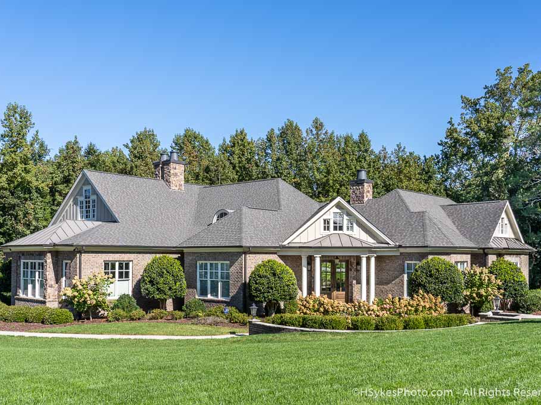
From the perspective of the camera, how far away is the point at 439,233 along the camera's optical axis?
25549mm

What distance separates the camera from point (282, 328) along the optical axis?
18.0 metres

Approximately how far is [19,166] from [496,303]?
2994 cm

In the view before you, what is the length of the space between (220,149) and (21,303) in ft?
101

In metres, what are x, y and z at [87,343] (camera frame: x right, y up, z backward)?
(-5.75, -4.42, -17.03)

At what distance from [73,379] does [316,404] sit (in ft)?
15.6

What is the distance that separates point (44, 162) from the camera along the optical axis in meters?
51.9

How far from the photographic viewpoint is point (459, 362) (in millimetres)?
9682

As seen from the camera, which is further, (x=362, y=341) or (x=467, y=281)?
(x=467, y=281)

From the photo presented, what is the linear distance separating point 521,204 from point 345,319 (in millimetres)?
21056

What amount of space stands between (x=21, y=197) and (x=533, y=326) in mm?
33282

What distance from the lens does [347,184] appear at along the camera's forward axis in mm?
43459

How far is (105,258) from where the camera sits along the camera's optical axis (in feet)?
81.7

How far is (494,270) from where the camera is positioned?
2603 cm

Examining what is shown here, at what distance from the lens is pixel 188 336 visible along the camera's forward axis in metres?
18.8

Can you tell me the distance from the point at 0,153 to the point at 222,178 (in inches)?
741

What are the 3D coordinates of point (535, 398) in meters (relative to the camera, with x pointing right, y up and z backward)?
(3.56, -2.64, -7.25)

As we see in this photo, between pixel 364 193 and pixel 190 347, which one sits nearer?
pixel 190 347

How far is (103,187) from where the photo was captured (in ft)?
94.4

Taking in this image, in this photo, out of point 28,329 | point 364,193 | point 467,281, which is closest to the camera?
point 28,329

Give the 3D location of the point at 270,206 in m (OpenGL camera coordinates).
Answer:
(0.00, -0.23, -29.41)

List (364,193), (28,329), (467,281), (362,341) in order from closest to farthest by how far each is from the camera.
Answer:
(362,341) → (28,329) → (467,281) → (364,193)
